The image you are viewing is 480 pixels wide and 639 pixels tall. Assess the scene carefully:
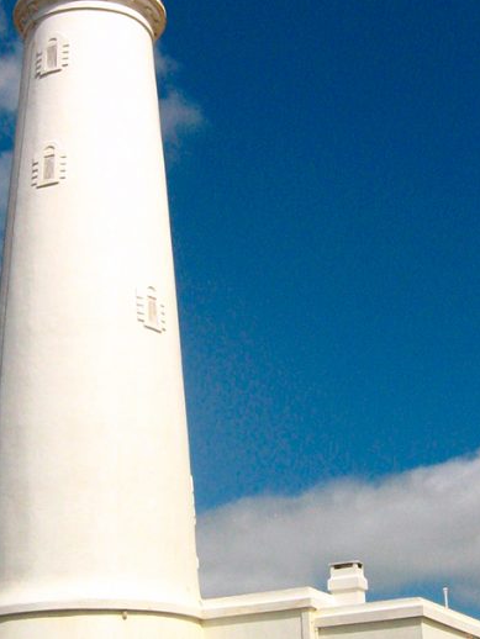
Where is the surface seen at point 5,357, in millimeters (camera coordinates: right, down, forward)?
(-4962, 797, 27267)

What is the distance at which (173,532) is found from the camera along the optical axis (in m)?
27.0

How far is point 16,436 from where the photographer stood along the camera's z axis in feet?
86.7

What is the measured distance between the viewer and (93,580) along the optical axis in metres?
25.2

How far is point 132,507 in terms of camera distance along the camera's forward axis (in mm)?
26160

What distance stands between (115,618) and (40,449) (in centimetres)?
371

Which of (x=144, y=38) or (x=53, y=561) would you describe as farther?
(x=144, y=38)

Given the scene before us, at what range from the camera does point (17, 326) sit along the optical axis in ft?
89.3

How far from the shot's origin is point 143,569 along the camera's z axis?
2607 cm

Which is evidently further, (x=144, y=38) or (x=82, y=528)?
(x=144, y=38)

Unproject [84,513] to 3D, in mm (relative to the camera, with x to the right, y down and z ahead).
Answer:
(-3097, 3870, 25673)

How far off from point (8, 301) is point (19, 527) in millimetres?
4961

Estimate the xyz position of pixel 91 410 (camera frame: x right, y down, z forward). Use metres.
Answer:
(-3.02, 1.85, 26.25)

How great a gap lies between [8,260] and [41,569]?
6959mm

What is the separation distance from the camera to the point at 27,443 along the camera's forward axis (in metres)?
26.2

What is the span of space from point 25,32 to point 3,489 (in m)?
10.9

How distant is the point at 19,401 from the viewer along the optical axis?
26599 millimetres

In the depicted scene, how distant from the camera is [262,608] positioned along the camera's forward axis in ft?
93.4

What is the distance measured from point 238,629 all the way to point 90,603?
4.77m

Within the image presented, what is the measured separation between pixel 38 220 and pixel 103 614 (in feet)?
27.9
